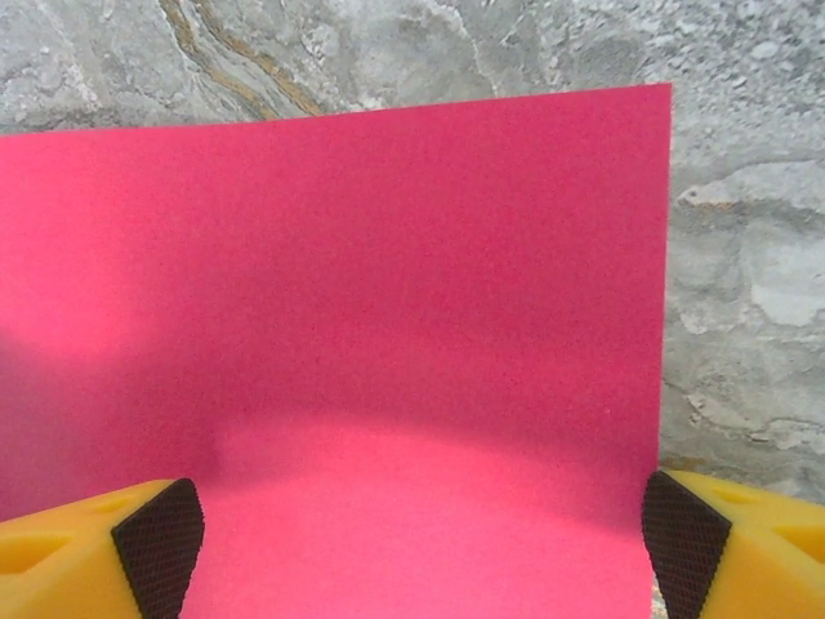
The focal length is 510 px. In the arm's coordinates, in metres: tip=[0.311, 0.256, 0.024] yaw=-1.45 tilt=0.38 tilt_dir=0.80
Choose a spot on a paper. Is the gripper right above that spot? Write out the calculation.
Paper: at (377, 323)
Spot straight below the gripper: (429, 479)
Error right in the image ≈ -0.010 m
Error up in the image ≈ 0.032 m
Image right, in the arm's axes = (cos(yaw), sin(yaw)) = (cos(-1.45), sin(-1.45)) = (0.121, -0.993)
Image up, in the arm's axes = (-sin(yaw), cos(yaw)) = (0.993, 0.121)
Move = error right × image right + error up × image up = -0.010 × (0.121, -0.993) + 0.032 × (0.993, 0.121) = (0.031, 0.014) m
Target = tip + move = (0.311, 0.256) + (0.031, 0.014) = (0.342, 0.270) m
Length of the move = √(0.031² + 0.014²) = 0.034 m
Lined up (within 0.02 m)? 0.034 ≥ 0.02, so no
